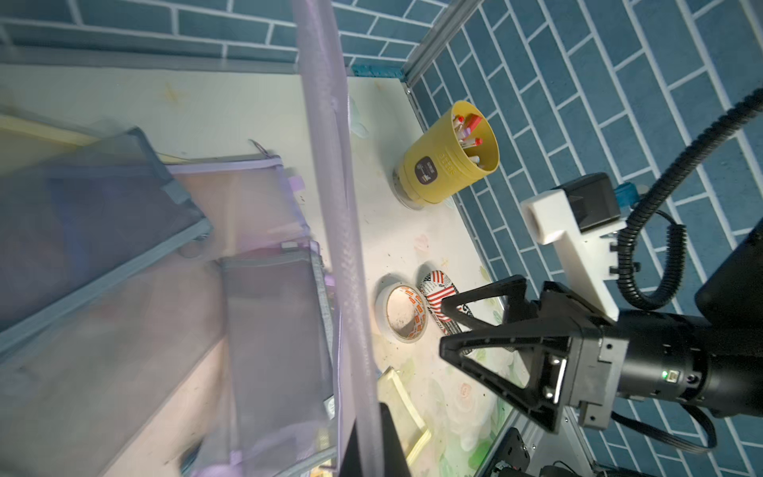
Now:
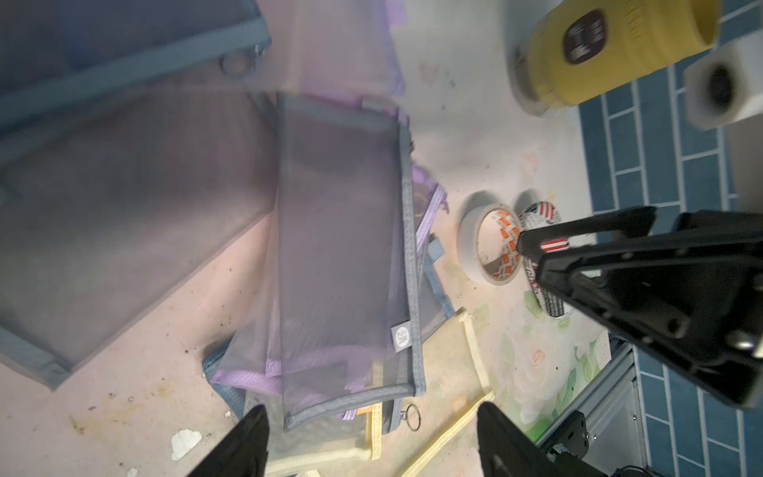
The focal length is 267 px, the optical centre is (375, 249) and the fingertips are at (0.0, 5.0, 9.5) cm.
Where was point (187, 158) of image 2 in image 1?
[159, 316]
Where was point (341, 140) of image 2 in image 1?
[268, 276]
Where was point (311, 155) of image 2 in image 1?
[248, 291]
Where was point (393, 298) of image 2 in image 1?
[324, 377]
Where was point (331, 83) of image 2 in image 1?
[258, 240]
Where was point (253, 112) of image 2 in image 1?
[204, 274]
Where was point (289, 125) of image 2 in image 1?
[230, 276]
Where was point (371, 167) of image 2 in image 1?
[293, 286]
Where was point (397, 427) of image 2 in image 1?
out of view
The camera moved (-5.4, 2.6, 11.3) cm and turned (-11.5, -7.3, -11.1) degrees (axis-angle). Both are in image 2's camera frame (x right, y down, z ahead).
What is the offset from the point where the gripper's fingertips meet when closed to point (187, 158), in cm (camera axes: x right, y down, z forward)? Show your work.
In image 1: (159, 316)
Lens distortion: small, but non-square pixels can throw off triangulation
Depth by eye ~ 18.8 cm
Right of the camera ~ -13.2 cm
Down from the camera ~ -6.1 cm
Offset = (right, down, depth) - fingertips = (-13.2, -6.1, 18.8) - (0.0, 5.0, 9.5) = (-13.2, -11.1, 9.3) cm
If I closed now, would that point be between the fingertips? no
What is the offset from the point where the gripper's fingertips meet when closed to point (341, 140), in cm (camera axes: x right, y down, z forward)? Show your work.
In image 1: (268, 276)
Lens distortion: small, but non-square pixels can throw off triangulation
Depth by eye ~ 21.6 cm
Right of the camera ~ -2.8 cm
Down from the camera ~ -8.3 cm
Offset = (right, down, depth) - fingertips = (-2.8, -8.3, 21.6) - (0.0, 5.0, 9.5) = (-2.8, -13.3, 12.1) cm
If I closed now, would that point be between the fingertips? no
